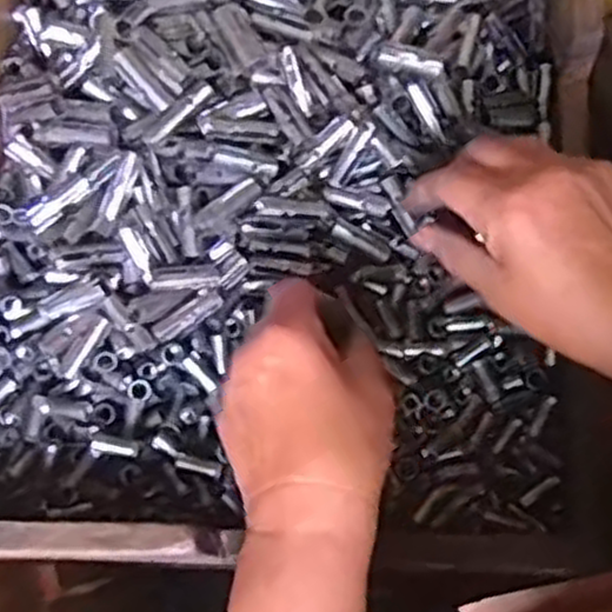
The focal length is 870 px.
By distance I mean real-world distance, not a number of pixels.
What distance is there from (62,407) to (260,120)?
0.186m

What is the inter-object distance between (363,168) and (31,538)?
0.854 feet

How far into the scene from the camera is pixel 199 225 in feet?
1.536

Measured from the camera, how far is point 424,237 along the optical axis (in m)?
0.451

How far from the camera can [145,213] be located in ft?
1.545

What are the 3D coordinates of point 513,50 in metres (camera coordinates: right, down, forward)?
(0.126, -0.154, 0.542)

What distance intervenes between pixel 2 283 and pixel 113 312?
7.2cm

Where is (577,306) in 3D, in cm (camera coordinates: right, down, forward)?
(12.2, 0.1, 39.1)

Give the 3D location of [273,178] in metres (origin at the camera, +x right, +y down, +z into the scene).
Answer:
(-0.017, -0.068, 0.478)

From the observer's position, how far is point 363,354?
41.7 cm

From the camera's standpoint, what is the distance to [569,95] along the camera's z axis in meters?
0.516

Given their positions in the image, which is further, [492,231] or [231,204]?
[231,204]

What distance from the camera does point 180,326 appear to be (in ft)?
1.532

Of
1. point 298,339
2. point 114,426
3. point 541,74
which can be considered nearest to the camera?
point 298,339

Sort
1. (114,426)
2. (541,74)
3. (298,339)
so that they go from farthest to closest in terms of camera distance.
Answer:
(541,74), (114,426), (298,339)

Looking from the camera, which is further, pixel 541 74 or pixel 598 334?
pixel 541 74

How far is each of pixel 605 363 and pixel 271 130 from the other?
0.211 meters

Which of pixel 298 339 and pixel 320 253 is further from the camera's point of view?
pixel 320 253

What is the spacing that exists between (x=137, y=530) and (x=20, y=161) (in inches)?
8.30

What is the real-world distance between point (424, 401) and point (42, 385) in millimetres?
209

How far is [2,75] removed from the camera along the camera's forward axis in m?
0.491

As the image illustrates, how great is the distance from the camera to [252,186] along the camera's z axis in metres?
0.470

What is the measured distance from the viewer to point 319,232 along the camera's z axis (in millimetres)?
489
